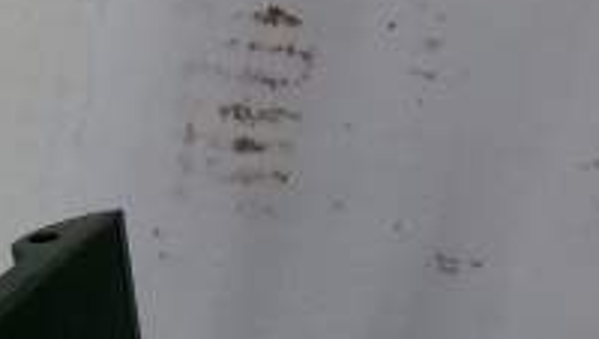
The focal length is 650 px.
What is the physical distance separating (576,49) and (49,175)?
7.50 inches

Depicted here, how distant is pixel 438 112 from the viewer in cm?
22.1

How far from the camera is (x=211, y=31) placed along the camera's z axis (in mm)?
238

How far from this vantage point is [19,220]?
249 millimetres

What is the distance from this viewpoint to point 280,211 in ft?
0.76

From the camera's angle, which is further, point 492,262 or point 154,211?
point 154,211

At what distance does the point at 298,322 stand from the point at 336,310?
1.4 cm

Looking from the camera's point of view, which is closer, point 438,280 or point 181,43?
point 438,280

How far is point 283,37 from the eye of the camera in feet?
0.76

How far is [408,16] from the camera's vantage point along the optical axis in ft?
0.74

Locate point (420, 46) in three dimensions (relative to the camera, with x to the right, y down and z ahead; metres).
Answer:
(0.042, -0.042, 0.223)

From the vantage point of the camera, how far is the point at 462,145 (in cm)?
21.9

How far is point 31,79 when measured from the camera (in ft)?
0.82

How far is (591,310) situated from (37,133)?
205 millimetres

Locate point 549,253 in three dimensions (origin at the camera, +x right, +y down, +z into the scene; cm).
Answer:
(8.5, 2.8, 21.1)

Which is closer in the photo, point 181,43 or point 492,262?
point 492,262

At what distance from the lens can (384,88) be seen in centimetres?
22.5

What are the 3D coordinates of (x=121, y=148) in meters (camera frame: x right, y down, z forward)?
(-0.062, -0.007, 0.242)

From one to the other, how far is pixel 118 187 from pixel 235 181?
4.3 cm

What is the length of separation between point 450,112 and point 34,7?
15.3 centimetres
